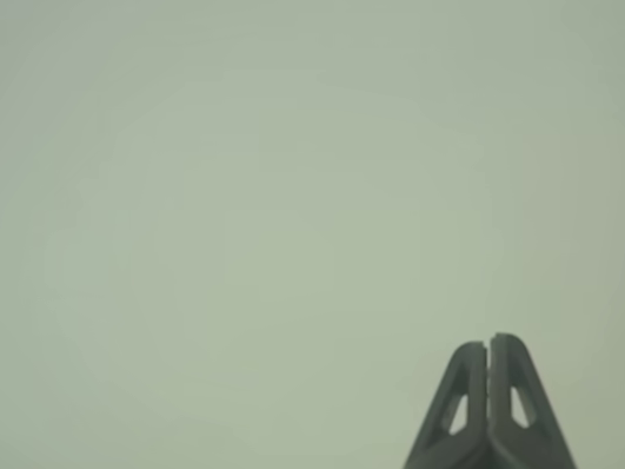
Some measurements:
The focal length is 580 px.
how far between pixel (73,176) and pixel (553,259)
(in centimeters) 55.6cm
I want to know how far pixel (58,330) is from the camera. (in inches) 32.3in
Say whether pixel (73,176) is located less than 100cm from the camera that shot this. yes
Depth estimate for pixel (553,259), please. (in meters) 0.693m
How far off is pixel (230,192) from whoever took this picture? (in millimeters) 716mm
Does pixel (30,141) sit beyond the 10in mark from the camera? yes
